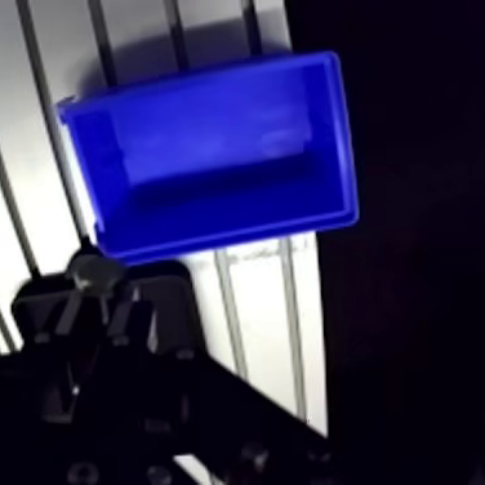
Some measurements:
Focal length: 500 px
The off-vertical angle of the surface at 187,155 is 89 deg.
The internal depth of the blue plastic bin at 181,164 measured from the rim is 7.3 centimeters.
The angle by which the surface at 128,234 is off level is 80 deg.
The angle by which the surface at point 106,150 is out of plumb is 29 deg.
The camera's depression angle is 66 deg.
